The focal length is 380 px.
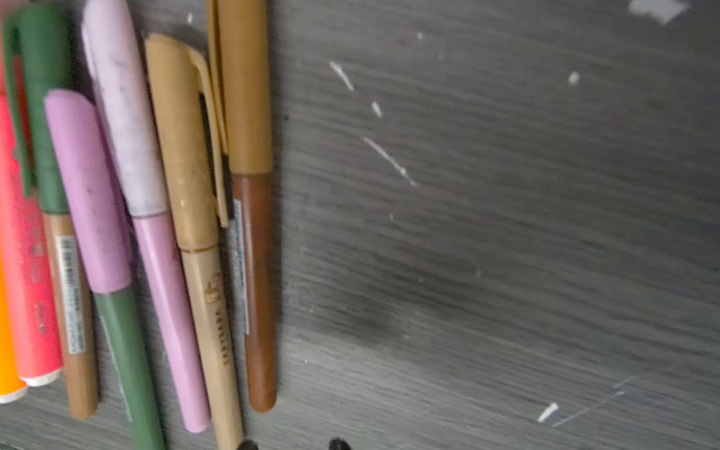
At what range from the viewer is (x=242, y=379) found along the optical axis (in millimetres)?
137

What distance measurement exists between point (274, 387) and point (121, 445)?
80 mm

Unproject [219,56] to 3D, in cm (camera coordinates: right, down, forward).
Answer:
(-4.0, -4.4, 10.5)

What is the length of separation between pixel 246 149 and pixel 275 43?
0.03 m

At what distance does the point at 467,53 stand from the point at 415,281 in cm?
6.3

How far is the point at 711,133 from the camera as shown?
4.57 inches

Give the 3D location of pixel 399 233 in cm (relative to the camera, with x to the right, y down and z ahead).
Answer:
(1.1, 0.3, 12.3)

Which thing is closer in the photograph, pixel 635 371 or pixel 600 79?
pixel 600 79

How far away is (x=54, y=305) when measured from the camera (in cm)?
11.9

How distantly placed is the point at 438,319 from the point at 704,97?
8.7cm

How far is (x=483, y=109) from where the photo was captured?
114 millimetres

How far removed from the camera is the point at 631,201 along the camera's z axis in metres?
0.12

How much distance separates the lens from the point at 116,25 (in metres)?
0.10

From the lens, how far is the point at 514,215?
12.2 cm

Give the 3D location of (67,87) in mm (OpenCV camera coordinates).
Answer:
(-87, -38, 104)

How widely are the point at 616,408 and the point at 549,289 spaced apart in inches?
1.82

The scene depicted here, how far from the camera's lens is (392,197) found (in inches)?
4.74

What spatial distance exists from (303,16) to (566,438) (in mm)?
152

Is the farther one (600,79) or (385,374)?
(385,374)

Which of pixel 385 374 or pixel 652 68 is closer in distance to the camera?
pixel 652 68

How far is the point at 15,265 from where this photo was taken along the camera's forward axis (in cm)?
11.1
